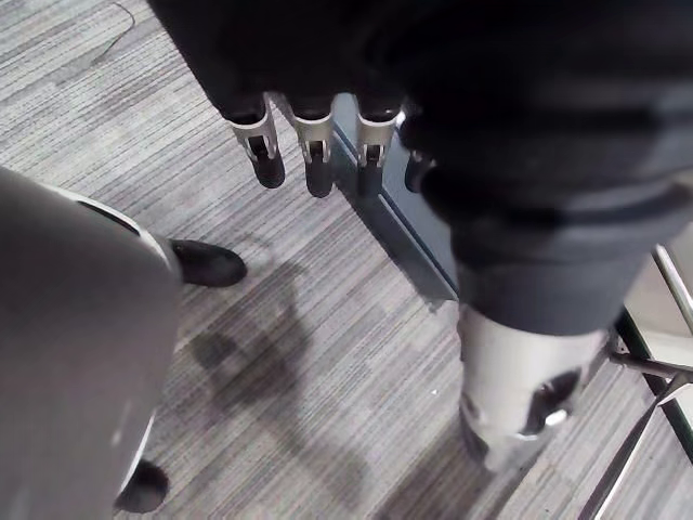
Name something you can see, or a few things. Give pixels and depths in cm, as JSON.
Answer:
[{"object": "carpet", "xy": [324, 359], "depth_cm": 57.5}]

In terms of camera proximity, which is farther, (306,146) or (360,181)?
(360,181)

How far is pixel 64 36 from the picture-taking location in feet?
1.57

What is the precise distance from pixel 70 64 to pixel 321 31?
637mm

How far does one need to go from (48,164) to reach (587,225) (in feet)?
2.13

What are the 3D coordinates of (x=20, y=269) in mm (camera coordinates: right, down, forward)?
(-155, 0, 150)

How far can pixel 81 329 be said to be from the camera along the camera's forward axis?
17.4 cm

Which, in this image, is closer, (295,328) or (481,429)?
(481,429)

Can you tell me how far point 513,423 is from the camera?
4.39 inches

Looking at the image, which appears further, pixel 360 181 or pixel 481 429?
pixel 360 181

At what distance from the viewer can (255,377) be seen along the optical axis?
54.3cm

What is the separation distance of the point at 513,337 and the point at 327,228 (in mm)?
509

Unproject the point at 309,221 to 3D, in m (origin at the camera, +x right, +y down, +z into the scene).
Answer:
(-0.082, -0.083, 0.569)

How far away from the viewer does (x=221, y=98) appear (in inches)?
3.77

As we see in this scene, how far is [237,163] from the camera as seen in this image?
1.755ft

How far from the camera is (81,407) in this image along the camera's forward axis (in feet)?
0.57

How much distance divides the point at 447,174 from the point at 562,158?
2.1cm

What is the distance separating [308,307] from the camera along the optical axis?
569mm
